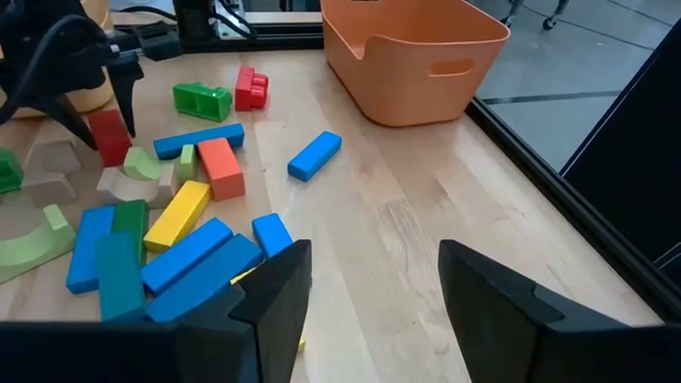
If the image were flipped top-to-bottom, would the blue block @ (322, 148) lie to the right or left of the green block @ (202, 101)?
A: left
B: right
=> B
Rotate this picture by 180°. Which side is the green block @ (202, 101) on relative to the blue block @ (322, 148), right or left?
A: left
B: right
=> B
